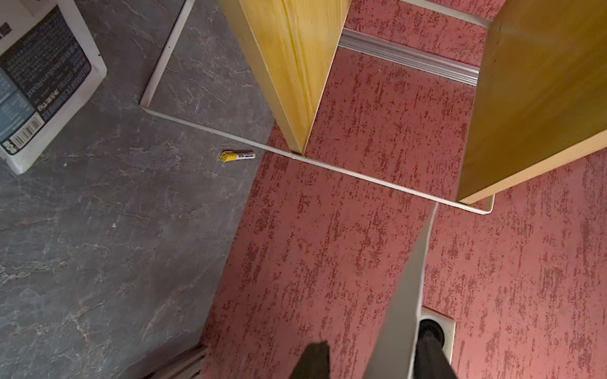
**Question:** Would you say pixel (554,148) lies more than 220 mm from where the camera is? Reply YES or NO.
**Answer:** NO.

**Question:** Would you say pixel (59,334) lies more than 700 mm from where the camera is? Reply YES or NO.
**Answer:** NO.

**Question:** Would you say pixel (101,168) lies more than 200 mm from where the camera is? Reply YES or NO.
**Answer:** YES.

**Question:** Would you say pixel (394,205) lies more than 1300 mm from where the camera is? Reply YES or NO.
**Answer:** NO.

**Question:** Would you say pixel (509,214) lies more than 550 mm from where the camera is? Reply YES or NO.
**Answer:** YES.

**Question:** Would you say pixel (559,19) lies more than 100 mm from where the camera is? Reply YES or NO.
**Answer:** YES.

